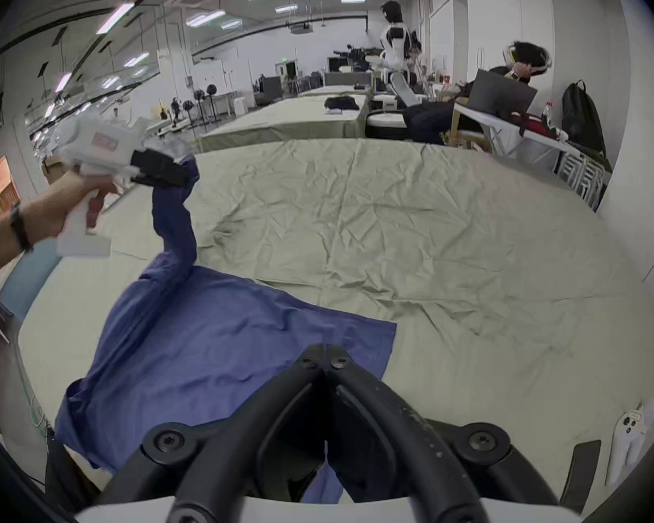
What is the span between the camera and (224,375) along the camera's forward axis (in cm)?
24.4

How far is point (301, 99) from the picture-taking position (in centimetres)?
233.4

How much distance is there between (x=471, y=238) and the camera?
38.1cm

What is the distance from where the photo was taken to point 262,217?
1.553ft

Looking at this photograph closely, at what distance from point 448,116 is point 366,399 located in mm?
1542

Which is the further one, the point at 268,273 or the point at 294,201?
the point at 294,201

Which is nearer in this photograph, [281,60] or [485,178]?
[485,178]

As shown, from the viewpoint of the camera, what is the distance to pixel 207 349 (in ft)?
0.885

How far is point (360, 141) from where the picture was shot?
78.7 cm

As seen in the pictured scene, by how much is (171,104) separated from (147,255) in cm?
787.8

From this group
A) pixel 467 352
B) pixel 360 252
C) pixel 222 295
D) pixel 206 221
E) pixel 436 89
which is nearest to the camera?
pixel 467 352

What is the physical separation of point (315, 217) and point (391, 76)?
2056mm

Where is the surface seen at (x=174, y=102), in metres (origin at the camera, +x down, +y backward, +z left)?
(-4.839, -4.755, 4.790)

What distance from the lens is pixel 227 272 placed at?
368 millimetres

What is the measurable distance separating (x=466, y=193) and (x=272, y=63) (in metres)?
7.868

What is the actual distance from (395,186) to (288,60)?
7.799 m

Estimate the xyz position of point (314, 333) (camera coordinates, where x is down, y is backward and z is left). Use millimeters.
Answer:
(91, -275, 15)

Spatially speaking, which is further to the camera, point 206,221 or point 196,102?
point 196,102

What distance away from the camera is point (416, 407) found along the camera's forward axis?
20.8cm

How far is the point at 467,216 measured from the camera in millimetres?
426

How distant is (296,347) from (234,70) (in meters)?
7.749

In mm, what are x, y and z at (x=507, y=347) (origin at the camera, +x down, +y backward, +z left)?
(122, -232, -245)

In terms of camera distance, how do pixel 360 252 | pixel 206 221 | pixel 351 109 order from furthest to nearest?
pixel 351 109 > pixel 206 221 > pixel 360 252
